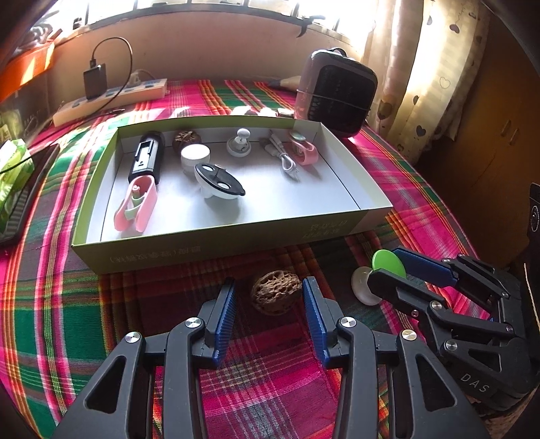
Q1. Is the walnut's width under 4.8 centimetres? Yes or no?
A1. yes

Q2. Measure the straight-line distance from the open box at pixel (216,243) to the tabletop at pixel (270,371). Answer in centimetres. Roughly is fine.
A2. 8 centimetres

